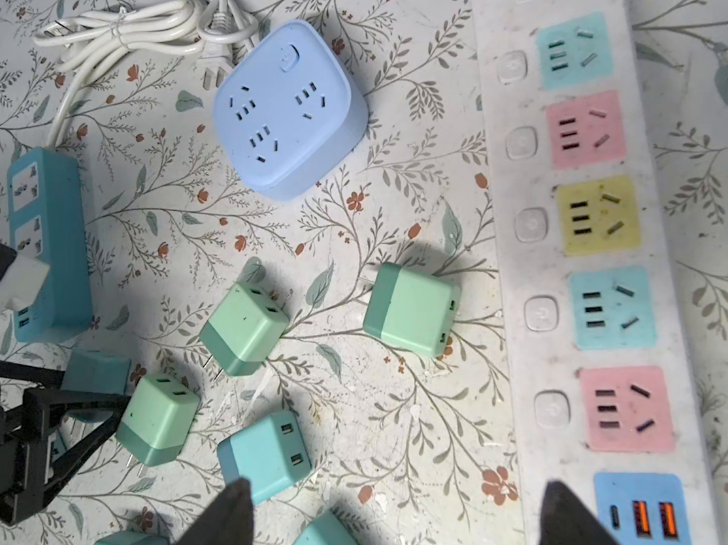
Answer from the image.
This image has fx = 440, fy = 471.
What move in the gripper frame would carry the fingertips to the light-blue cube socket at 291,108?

Left 6.6 centimeters, then up 3.7 centimeters, then forward 24.2 centimeters

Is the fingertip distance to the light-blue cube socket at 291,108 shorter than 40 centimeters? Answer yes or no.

Yes

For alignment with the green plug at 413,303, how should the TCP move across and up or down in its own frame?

Right 1.2 centimeters, then down 4.5 centimeters

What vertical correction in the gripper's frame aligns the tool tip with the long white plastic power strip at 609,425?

Down 6.6 centimeters

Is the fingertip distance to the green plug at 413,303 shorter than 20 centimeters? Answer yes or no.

Yes

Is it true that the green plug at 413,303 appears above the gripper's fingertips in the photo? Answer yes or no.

Yes

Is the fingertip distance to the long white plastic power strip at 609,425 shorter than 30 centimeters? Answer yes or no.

Yes

